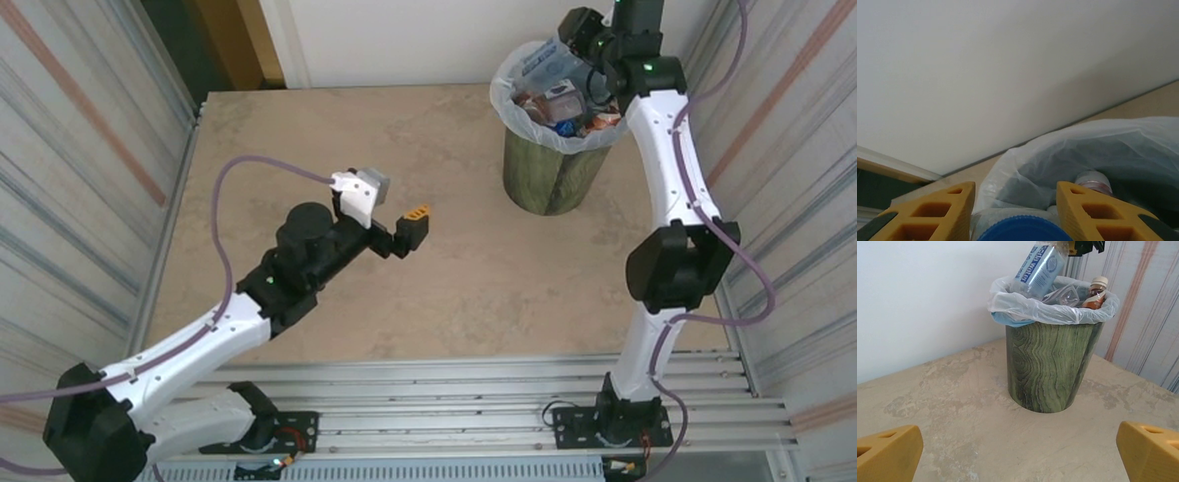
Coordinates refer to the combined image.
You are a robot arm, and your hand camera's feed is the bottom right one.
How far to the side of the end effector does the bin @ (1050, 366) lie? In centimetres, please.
Right by 6.6cm.
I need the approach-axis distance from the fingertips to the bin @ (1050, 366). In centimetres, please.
About 27.5cm.
